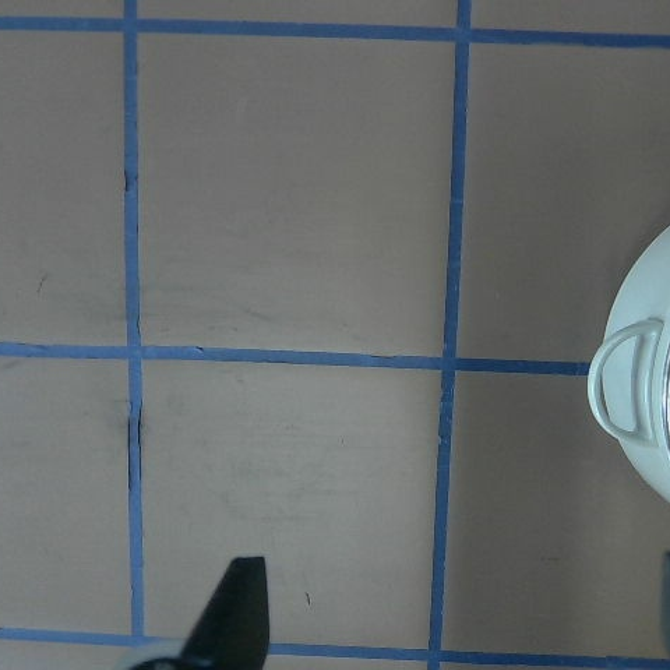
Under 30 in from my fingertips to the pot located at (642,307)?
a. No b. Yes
b
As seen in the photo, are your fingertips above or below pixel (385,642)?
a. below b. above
b
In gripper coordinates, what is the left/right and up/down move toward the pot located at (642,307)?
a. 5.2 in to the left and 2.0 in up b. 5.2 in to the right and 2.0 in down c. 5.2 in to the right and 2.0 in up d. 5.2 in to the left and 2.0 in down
c
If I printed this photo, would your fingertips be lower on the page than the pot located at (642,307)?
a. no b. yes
b
